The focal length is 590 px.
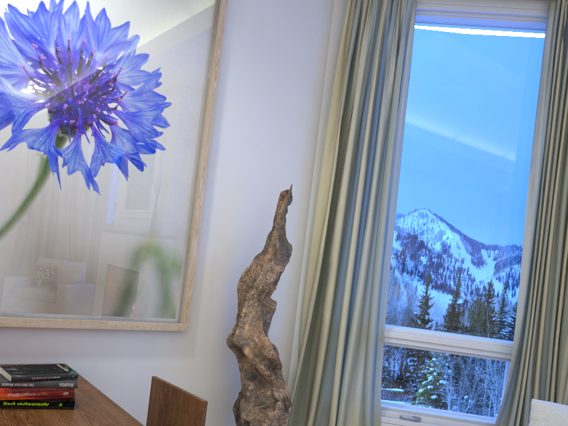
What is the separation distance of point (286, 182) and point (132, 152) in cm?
75

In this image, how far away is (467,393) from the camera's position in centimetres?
265

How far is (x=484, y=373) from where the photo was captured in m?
2.64

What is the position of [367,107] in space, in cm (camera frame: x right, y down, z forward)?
(39, -48, 277)

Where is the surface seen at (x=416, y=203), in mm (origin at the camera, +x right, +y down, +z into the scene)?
(627, -44, 2812)

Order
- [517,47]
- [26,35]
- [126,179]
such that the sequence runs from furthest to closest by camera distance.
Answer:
[517,47] > [126,179] > [26,35]

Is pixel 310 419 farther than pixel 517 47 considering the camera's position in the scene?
No

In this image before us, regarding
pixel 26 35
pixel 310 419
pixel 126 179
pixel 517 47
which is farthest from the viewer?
pixel 517 47

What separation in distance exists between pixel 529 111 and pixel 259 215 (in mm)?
1343

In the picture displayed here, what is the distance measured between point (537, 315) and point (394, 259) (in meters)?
0.67

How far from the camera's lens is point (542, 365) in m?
2.57

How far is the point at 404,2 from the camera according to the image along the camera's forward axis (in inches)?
109

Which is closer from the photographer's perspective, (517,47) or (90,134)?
(90,134)

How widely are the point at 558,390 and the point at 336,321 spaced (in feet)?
3.30

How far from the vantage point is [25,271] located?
81.0 inches

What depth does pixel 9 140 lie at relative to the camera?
203cm

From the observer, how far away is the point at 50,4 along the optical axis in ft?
6.93

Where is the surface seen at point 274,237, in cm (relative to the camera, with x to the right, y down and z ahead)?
(-4, 10, 247)

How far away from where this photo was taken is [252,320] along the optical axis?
235 cm

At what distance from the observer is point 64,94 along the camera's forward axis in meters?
2.14

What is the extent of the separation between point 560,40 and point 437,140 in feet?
2.17

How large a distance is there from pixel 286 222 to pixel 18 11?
4.42ft

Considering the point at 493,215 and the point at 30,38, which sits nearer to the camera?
the point at 30,38
